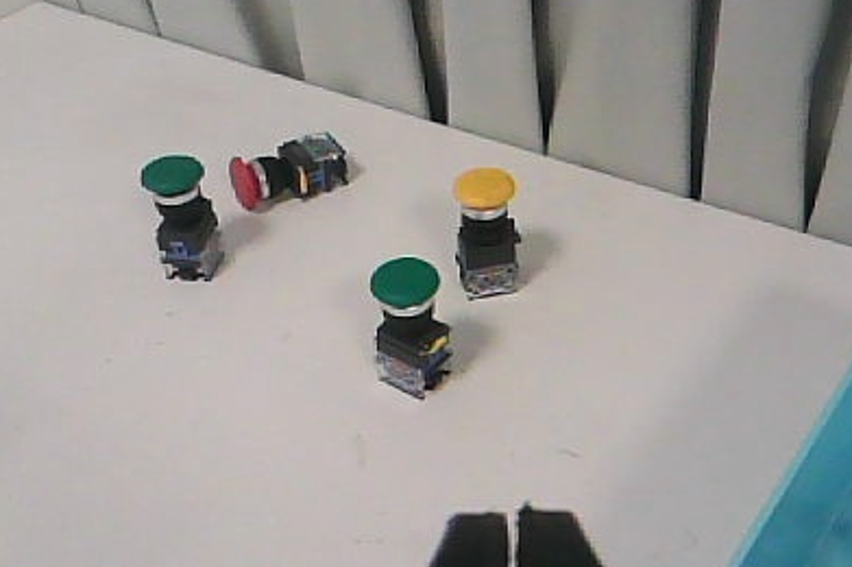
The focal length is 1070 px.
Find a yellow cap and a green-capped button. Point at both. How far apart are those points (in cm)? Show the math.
Yellow cap: pixel (487, 186), depth ≈ 65.7 cm
Green-capped button: pixel (168, 175), depth ≈ 67.1 cm
Gap across the image ≈ 19.9 cm
Depth gap = 67.1 - 65.7 = 1.4 cm
Distance = √(gap across the image² + depth gap²) = √(19.9² + 1.4²) = 19.9 cm
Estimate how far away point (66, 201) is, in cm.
78.4
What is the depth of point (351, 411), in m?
0.624
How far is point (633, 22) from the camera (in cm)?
69.6
